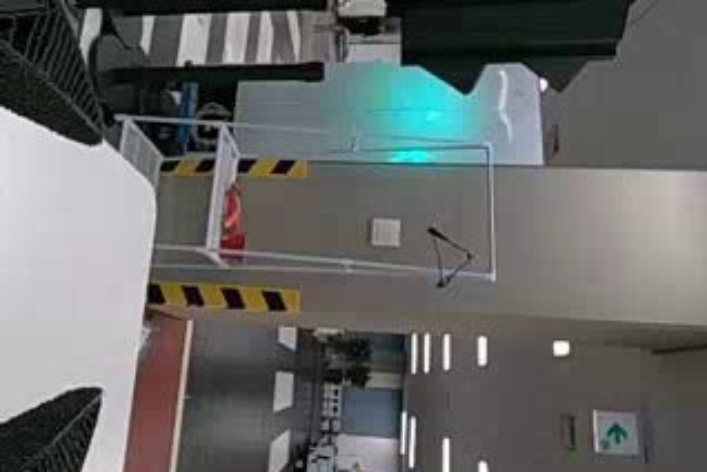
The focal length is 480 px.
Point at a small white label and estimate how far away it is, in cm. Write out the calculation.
Location: (616, 424)
Edges: (618, 413), (618, 455)
Span in pixels = 455 − 413 = 42 px
Actual span ≈ 22.9 cm
Depth = focal length × actual span / span in pixels = 480 × 22.9 / 42 = 261.7 cm
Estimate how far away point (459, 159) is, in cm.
221.7
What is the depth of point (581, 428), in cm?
343.4
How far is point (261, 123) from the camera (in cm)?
245.6
